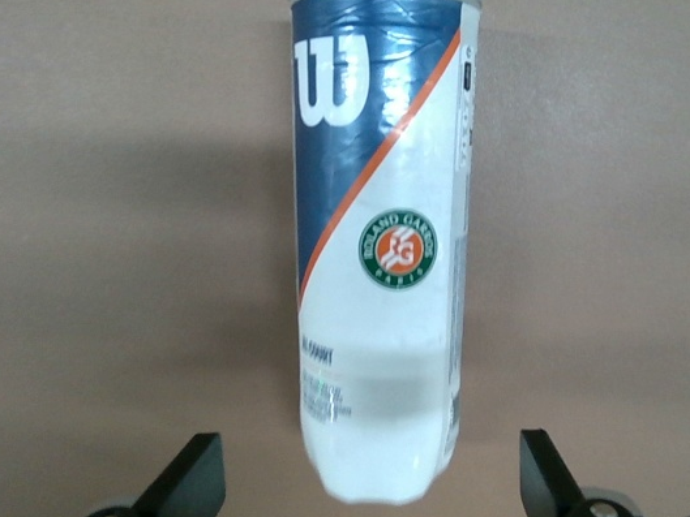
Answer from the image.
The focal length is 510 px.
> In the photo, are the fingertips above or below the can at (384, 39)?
The fingertips appear below the can at (384, 39) in the photo.
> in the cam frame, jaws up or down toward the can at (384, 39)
Should be up.
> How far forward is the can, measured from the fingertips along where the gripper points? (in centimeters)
Looks like 2.0 cm.
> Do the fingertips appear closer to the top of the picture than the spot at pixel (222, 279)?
No.
